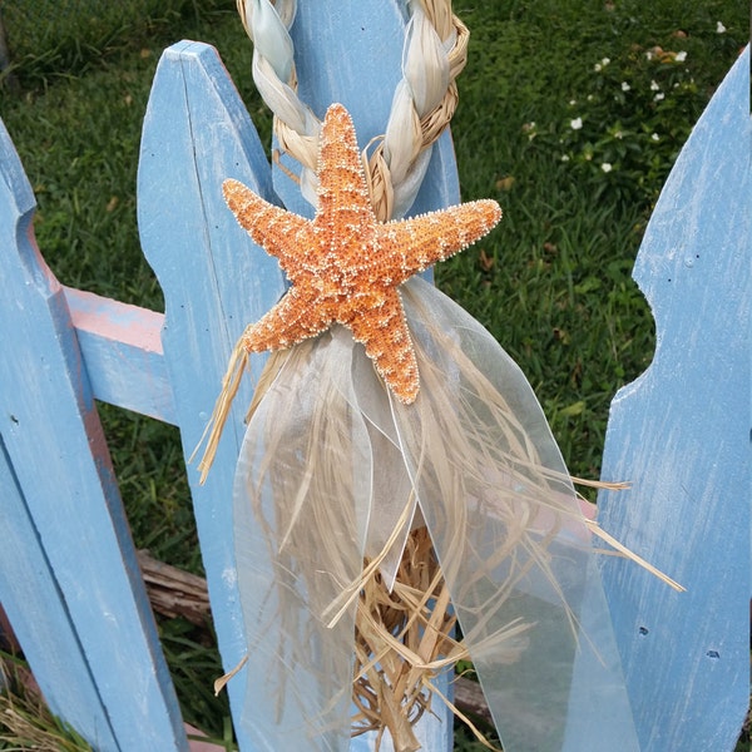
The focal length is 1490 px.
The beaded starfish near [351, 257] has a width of 12.8 cm.
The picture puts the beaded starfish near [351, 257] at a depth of 63.3 cm.
